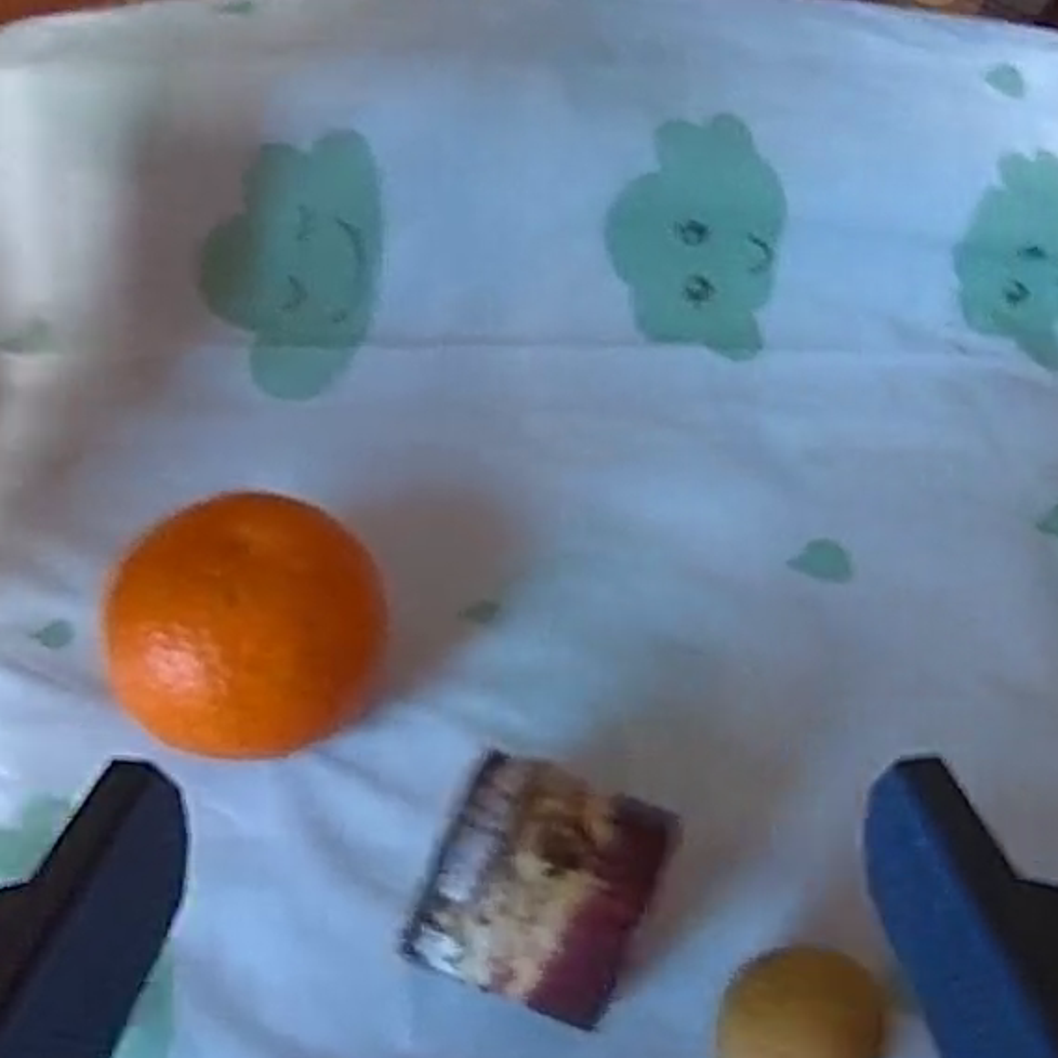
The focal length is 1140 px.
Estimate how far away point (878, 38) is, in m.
0.287
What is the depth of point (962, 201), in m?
0.275
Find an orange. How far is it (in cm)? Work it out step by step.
Position in the image: (242, 618)
Endpoints: (101, 624), (387, 624)
Span in the image = 387 - 101 = 286 px
Real span: about 4.6 cm
Distance from the camera = focal length * real span / span in the image = 1140 * 4.6 / 286 = 18.3 cm
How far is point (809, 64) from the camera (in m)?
0.277
